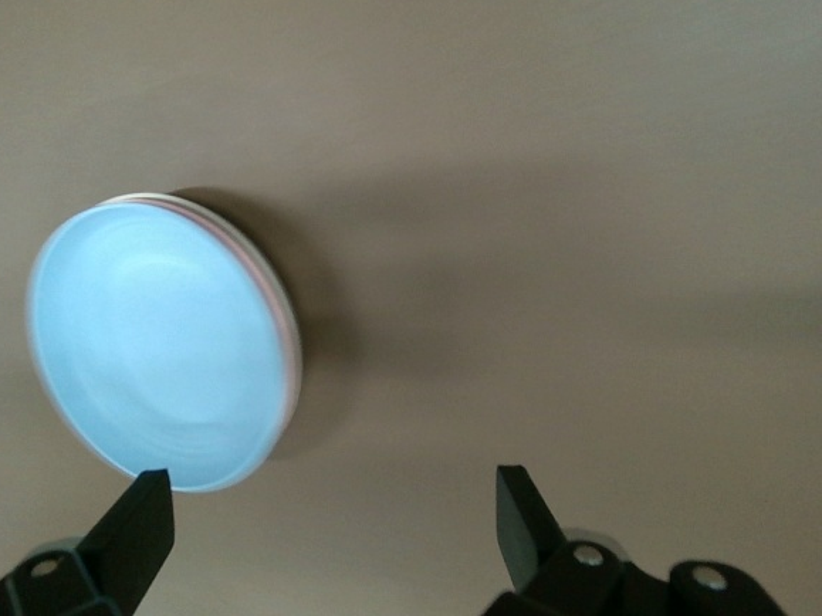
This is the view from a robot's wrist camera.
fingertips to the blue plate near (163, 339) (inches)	9.5
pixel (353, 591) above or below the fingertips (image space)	below
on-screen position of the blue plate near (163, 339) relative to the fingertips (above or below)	above
